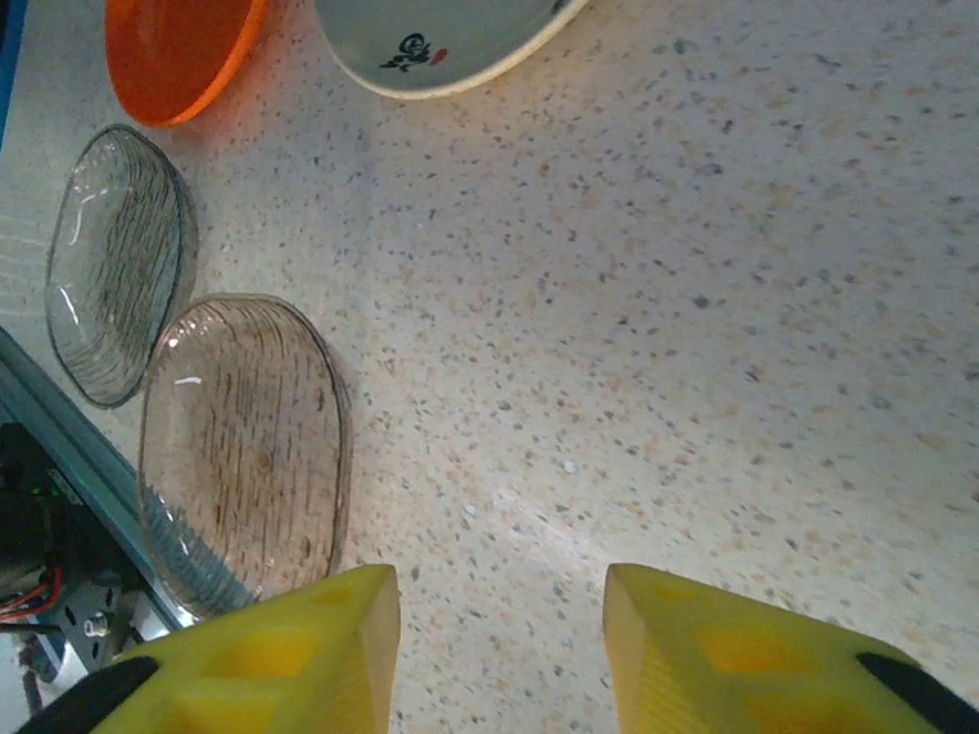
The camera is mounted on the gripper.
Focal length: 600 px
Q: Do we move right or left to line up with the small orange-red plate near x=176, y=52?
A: Left.
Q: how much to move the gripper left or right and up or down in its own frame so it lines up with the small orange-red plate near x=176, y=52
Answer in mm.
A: 170 millimetres left; 86 millimetres up.
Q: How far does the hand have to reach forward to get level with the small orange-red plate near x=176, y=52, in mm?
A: 289 millimetres.
